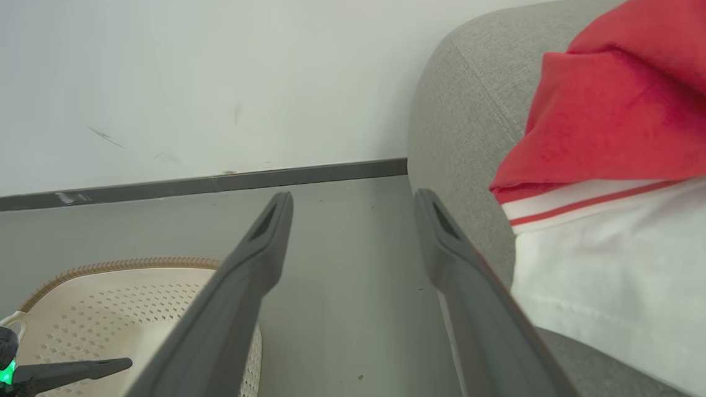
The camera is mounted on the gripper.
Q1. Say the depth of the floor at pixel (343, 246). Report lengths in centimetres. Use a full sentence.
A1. The z-distance from the camera to the floor at pixel (343, 246) is 54.4 centimetres.

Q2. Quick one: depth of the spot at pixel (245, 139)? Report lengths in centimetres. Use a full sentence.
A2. Along the camera's viewing axis, the spot at pixel (245, 139) is 54.6 centimetres out.

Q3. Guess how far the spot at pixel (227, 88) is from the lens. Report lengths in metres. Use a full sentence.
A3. The spot at pixel (227, 88) has a depth from the camera of 0.463 metres.

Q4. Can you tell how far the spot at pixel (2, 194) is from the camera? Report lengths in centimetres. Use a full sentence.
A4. The estimated depth of the spot at pixel (2, 194) from the camera is 61.7 centimetres.

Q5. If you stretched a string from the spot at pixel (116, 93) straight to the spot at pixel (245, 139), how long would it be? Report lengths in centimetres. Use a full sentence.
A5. The Euclidean distance from the spot at pixel (116, 93) to the spot at pixel (245, 139) measures 21.2 centimetres.

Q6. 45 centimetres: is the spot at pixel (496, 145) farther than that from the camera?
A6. No.

